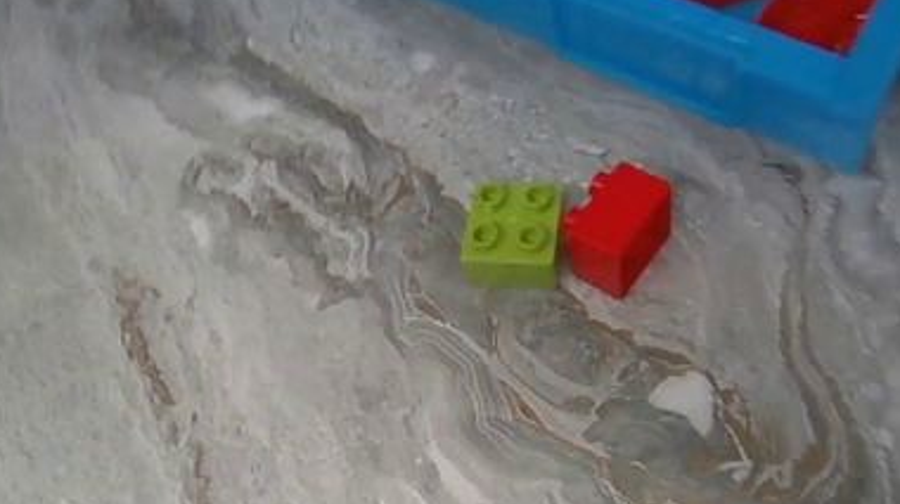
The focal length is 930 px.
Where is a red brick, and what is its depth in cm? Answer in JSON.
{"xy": [619, 225], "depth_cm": 29.3}
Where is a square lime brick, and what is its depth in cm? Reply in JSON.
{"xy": [515, 233], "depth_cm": 31.6}
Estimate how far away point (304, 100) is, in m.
0.39
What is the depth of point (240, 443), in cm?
33.8
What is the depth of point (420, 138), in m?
0.37
